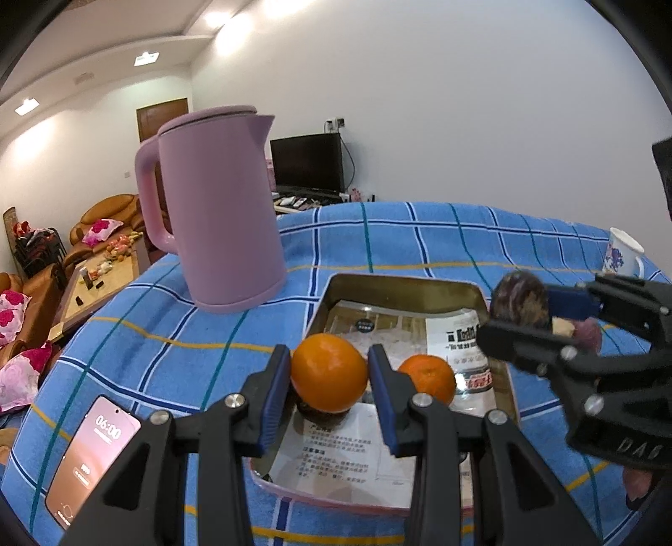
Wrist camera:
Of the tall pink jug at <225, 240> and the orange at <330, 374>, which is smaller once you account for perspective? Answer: orange
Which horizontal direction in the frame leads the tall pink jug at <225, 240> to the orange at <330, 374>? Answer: right
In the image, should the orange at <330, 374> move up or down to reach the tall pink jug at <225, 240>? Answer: up
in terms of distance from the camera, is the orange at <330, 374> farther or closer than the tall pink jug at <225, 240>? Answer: closer
